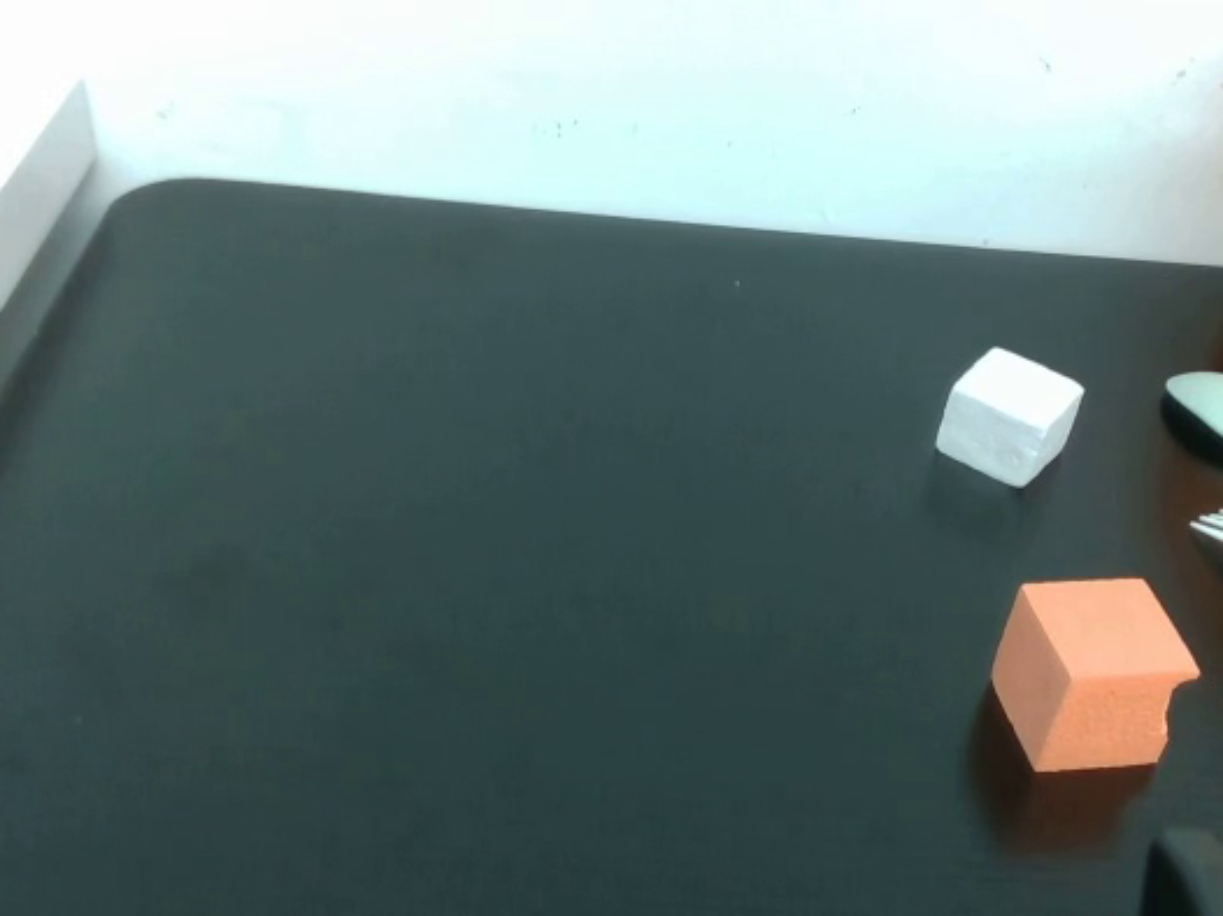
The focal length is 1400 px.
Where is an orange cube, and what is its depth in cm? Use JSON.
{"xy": [1091, 661], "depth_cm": 36.0}
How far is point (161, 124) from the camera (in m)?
0.576
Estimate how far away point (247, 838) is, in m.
0.336
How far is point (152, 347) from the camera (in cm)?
49.0
